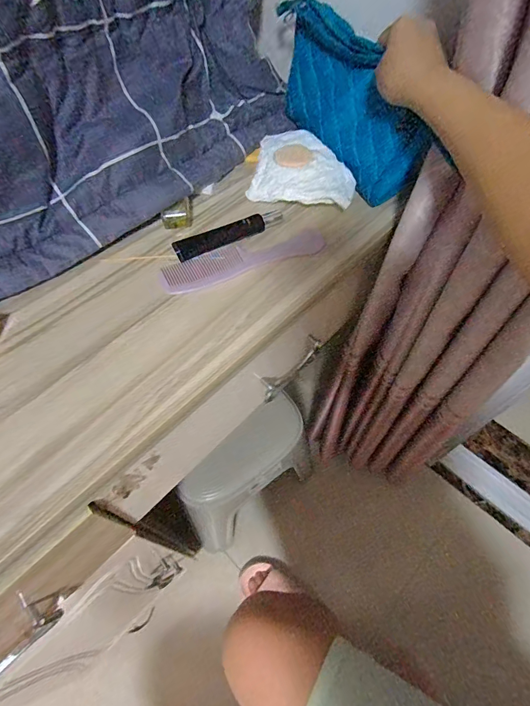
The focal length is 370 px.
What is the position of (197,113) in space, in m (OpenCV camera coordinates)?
(-0.095, -0.339, 0.526)

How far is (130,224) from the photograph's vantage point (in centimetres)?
46.6

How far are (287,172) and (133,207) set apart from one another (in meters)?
0.209

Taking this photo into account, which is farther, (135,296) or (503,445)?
(503,445)

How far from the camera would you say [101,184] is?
44.1 cm

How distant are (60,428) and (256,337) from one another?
0.658ft

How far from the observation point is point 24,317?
0.409 metres

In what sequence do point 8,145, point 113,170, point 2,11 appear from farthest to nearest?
point 113,170, point 8,145, point 2,11

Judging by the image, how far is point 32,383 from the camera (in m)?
0.352

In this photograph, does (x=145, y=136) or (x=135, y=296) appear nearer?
(x=135, y=296)

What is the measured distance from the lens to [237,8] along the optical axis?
50.2 cm

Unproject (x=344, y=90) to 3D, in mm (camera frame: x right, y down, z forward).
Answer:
(102, -340, 480)

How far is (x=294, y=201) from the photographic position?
0.500m

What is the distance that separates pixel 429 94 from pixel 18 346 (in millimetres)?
473

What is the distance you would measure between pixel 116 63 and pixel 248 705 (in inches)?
29.49

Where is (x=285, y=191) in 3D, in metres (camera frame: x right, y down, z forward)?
(0.028, -0.218, 0.502)

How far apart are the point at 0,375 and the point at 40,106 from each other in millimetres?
273

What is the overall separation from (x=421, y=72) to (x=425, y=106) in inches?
1.23

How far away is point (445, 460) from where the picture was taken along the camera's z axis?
1.026 m

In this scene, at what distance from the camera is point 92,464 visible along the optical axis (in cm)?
31.8

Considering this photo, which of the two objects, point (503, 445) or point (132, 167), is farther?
point (503, 445)

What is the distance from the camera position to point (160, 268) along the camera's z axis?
0.445m

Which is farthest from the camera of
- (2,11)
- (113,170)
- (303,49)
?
(303,49)
